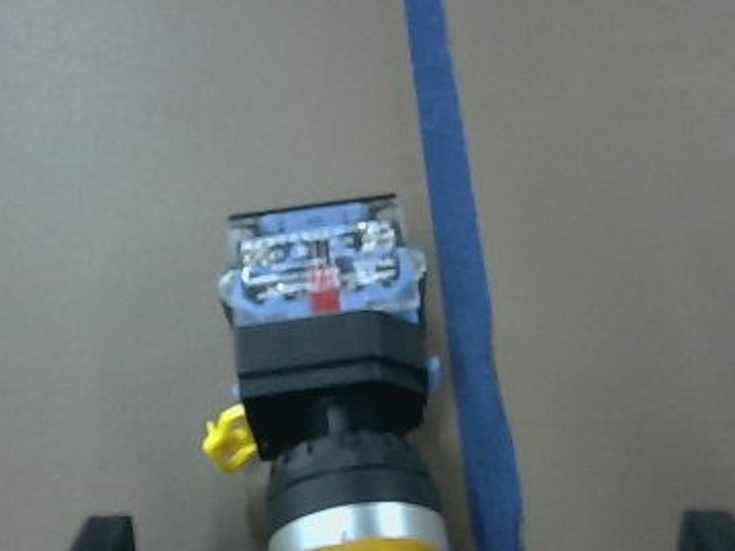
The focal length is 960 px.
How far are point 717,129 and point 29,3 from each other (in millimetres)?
173

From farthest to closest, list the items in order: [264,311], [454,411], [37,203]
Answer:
1. [37,203]
2. [454,411]
3. [264,311]

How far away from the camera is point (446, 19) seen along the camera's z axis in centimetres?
24.0

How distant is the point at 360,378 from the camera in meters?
0.158

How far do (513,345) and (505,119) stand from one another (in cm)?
5.8

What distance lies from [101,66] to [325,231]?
0.095 metres

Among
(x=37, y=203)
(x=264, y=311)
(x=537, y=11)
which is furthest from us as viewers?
(x=537, y=11)

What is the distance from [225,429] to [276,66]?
0.342 feet

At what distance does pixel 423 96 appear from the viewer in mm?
228

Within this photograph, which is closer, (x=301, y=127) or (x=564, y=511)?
(x=564, y=511)

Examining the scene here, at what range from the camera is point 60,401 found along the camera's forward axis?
0.625 ft

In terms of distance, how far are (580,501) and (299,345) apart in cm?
6.2

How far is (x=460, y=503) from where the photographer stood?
0.585 feet

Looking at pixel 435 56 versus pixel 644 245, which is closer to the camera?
pixel 644 245

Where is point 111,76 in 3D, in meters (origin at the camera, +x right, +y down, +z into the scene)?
(-0.063, -0.049, 0.234)

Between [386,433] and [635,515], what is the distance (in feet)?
0.175

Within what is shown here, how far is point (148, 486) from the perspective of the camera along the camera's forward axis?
18.1cm

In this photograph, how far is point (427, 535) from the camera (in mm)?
146

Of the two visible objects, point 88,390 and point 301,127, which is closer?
point 88,390

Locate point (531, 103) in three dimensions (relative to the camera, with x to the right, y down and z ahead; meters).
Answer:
(0.038, -0.040, 0.226)

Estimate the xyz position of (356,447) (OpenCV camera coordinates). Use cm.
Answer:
(-0.2, 2.8, 15.2)

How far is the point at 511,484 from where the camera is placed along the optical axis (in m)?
0.180

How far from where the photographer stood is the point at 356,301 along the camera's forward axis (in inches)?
6.56
